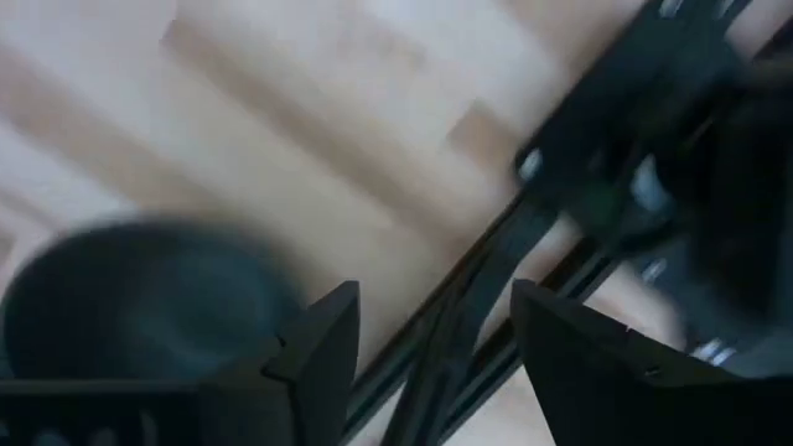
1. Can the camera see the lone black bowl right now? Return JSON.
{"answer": true}
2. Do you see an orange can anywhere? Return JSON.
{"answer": false}
